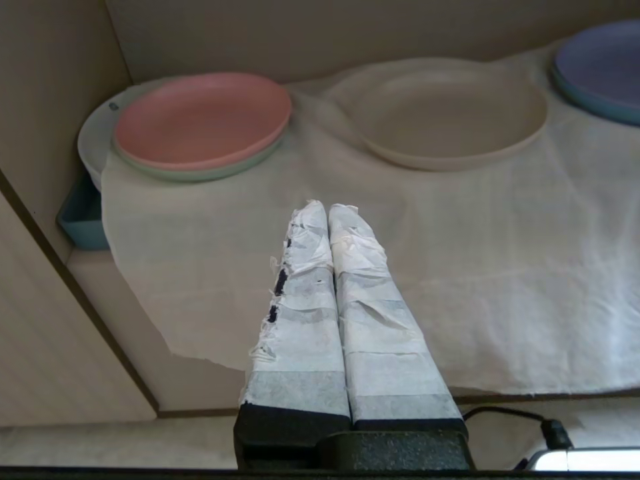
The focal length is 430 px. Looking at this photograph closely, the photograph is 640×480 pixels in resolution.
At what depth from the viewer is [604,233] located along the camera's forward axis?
443mm

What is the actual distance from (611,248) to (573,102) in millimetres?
163

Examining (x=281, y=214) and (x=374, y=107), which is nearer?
(x=281, y=214)

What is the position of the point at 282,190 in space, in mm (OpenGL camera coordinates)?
(-39, 51, -447)

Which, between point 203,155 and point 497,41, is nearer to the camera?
point 203,155

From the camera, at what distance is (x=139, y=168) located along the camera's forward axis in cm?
42.7

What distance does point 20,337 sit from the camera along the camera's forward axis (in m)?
0.516

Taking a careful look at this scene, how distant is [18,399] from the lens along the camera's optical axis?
0.643 metres

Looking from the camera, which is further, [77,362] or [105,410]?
[105,410]

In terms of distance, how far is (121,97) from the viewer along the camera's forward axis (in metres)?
0.553

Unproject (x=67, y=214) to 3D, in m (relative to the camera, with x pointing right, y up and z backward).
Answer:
(-0.268, 0.027, -0.441)

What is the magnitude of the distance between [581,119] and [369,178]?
0.762ft

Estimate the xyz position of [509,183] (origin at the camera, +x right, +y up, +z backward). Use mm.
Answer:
(184, 56, -435)

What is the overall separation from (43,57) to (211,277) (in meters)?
0.290

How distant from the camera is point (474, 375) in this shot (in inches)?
19.36

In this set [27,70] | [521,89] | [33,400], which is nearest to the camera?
[27,70]

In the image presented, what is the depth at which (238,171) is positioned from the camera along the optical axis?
0.442 m

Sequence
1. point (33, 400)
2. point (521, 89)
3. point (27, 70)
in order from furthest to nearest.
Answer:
point (33, 400) → point (521, 89) → point (27, 70)

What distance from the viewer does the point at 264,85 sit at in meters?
0.528

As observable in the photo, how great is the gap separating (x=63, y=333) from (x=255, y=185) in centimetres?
30.8

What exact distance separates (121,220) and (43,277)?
109 millimetres

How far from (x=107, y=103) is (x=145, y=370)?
14.75 inches

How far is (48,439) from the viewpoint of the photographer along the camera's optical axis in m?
0.717
